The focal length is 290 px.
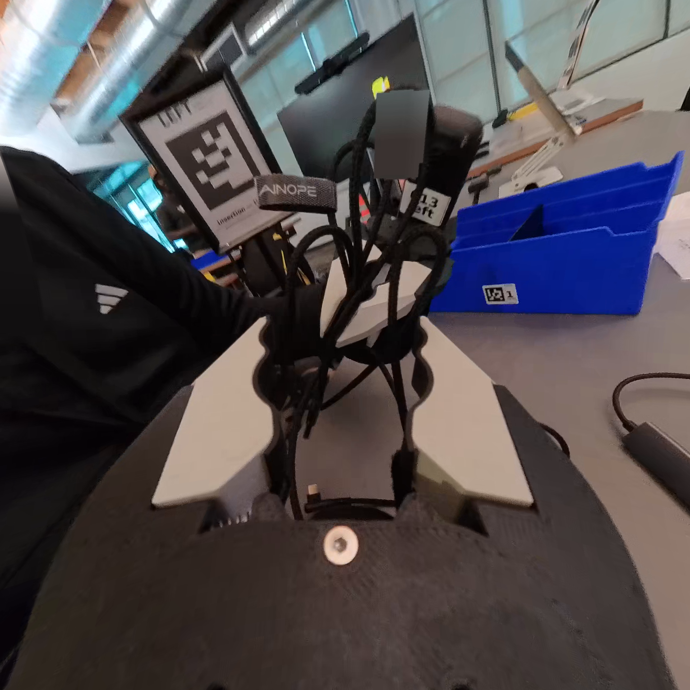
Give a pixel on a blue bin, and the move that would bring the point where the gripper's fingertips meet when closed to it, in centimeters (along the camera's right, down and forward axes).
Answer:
(560, 261), offset (22.8, -7.4, 15.5)

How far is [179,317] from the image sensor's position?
15.42 inches

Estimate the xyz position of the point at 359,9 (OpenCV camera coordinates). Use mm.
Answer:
(174, -4003, 3454)

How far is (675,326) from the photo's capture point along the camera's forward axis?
272mm

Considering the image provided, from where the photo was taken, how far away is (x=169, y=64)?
3.858m

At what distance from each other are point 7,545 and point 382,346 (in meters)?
0.291

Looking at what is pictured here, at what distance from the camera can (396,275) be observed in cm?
14.3

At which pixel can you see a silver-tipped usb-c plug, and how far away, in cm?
[313,492], 27.1 cm

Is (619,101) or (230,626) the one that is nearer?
(230,626)

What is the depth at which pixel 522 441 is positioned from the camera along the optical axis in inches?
2.86

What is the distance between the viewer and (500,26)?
3369 millimetres

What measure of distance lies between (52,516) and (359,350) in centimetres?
26.2

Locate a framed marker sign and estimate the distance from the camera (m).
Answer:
(209, 164), 0.660 m

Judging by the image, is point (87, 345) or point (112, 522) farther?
point (87, 345)

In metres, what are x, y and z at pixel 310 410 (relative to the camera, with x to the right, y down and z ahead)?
(-0.022, 0.042, 0.184)

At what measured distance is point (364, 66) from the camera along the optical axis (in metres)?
2.899

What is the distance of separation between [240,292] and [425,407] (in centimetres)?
45.3

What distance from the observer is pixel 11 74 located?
2.625m

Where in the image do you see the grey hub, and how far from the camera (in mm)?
(661, 451), 184 mm

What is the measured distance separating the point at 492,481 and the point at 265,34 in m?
5.331

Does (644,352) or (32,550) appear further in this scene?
(644,352)
